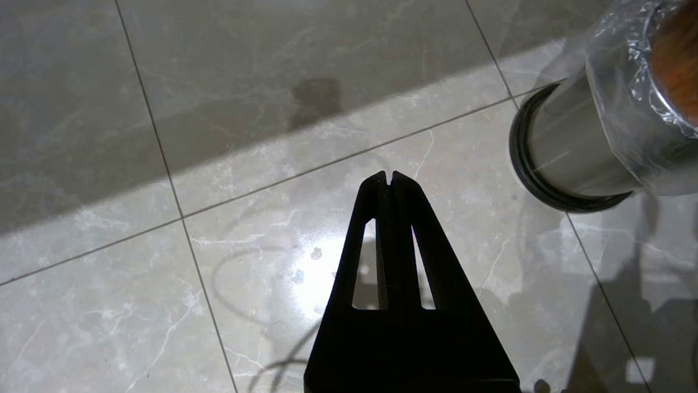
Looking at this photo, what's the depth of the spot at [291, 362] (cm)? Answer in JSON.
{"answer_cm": 62.7}
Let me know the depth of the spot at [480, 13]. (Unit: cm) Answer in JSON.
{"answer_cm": 75.6}
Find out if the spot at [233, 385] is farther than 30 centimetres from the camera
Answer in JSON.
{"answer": true}
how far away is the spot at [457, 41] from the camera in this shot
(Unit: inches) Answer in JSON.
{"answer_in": 29.3}
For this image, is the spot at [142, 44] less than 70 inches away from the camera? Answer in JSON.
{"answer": true}
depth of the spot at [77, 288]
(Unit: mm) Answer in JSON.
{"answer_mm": 656}
